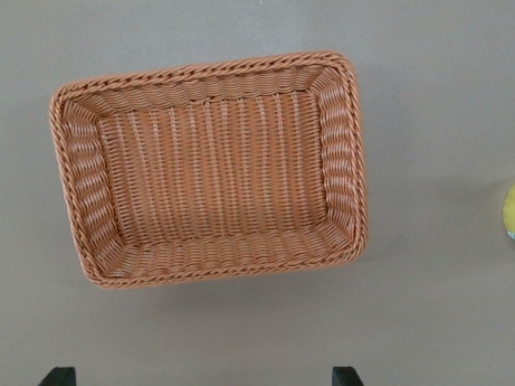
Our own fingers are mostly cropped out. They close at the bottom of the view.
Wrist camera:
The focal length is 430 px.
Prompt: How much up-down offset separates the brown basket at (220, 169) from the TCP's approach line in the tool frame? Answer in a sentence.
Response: Viewed through the wrist-mounted camera, the brown basket is displaced vertically from the gripper's boresight by 0.08 metres up.

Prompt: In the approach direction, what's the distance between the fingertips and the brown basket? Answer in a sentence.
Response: The brown basket lies ahead of the gripper tips, along the gripper axis, by 0.39 metres.

